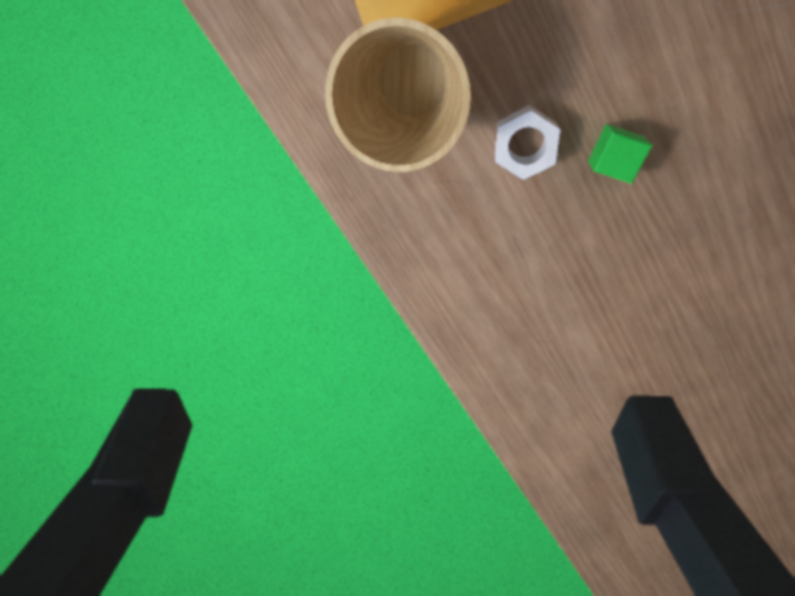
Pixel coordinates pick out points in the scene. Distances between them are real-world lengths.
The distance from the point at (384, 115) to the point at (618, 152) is 151 millimetres.
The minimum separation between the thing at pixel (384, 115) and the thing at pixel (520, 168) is 33 millimetres.
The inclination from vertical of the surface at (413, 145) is 11°.
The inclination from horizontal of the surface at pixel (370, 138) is 80°.
